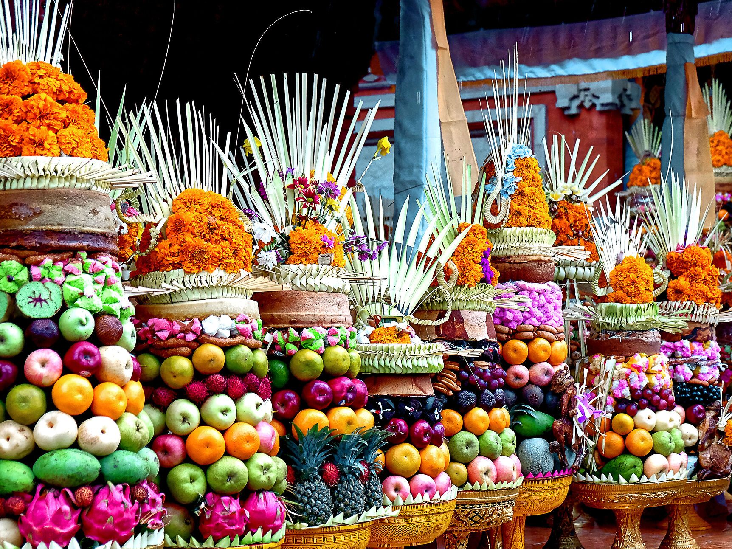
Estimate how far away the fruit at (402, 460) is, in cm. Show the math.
Endpoints: (385, 460), (420, 460)
Physical size ~ 8.1 cm
Size in pixels = 420 - 385 = 35 px
Focal length ~ 1580 px
Distance from the camera = focal length * physical size / size in pixels = 1580 * 8.1 / 35 = 365.7 cm
